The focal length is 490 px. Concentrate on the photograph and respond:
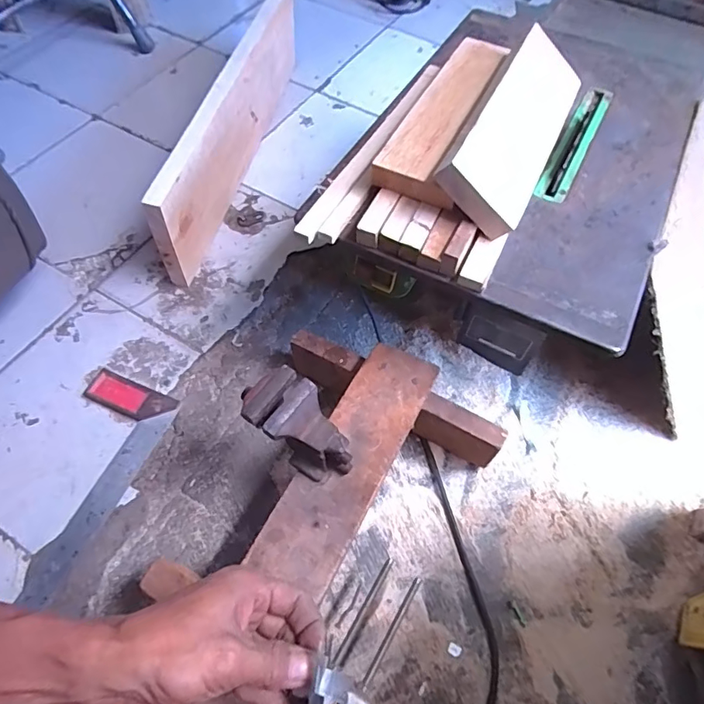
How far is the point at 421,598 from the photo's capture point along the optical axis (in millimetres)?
530

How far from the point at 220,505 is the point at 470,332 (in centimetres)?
38.6

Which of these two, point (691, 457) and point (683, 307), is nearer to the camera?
point (691, 457)

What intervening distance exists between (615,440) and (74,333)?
0.740 meters

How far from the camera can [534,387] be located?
665mm

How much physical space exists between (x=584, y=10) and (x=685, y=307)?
0.931m

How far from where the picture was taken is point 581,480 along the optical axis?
1.966 feet

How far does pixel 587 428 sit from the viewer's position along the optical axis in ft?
2.085

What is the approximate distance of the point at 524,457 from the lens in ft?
2.019

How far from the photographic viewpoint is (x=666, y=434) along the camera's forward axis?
635mm

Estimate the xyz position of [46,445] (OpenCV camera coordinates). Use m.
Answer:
(-0.376, 0.115, 0.599)

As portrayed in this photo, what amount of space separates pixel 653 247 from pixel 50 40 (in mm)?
1212

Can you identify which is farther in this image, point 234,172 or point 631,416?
point 234,172

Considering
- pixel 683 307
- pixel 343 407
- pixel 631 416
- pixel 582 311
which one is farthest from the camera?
pixel 683 307

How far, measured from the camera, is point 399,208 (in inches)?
18.81

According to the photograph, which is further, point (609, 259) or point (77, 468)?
point (77, 468)

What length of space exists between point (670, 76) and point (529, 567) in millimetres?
644

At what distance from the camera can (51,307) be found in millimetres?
694

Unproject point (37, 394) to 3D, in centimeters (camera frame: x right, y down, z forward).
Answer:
(-40.5, 5.4, 62.6)

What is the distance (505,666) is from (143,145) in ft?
3.178

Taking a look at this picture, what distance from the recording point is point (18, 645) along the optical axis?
0.905 ft

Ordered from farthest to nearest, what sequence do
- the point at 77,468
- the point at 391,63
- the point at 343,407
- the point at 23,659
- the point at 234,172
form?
the point at 391,63 > the point at 234,172 > the point at 77,468 > the point at 343,407 > the point at 23,659

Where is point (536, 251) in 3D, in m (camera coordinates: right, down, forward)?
(0.179, -0.097, 0.472)
